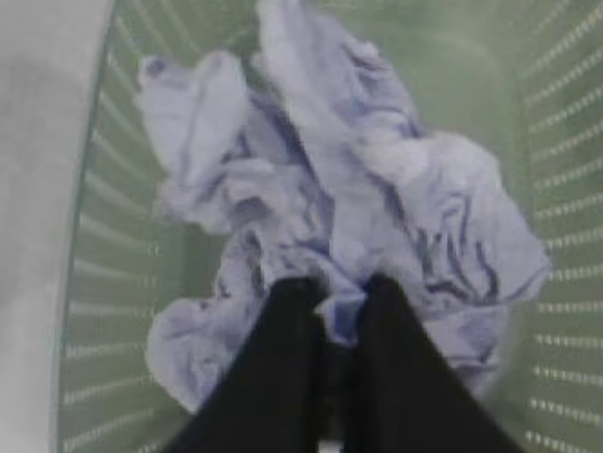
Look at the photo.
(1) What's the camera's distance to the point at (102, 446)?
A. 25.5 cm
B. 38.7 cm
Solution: A
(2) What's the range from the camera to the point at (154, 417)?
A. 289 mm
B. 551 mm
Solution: A
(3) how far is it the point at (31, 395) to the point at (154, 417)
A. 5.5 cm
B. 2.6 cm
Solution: A
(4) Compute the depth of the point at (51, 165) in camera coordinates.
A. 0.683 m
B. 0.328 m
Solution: B
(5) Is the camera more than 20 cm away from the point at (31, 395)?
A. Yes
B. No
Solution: A
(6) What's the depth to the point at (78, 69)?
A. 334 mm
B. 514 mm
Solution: A
